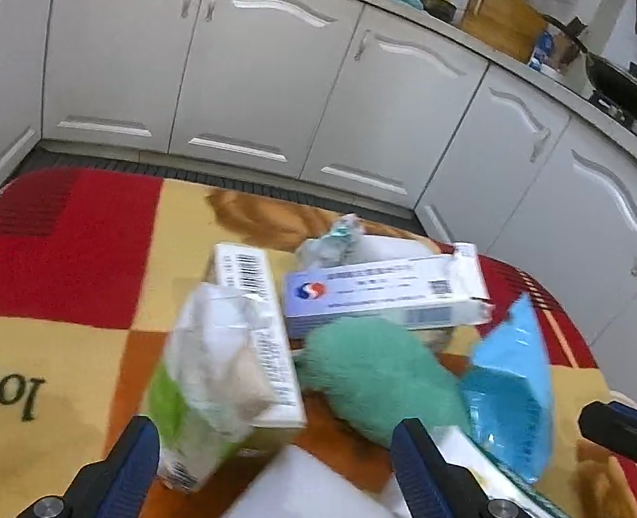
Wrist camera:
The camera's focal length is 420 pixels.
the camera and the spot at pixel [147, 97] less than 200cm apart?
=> Yep.
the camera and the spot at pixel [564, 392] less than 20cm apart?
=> Nope.
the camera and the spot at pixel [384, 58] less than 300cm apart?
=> Yep.
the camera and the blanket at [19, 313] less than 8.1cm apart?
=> Nope.
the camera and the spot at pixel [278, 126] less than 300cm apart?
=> Yep.
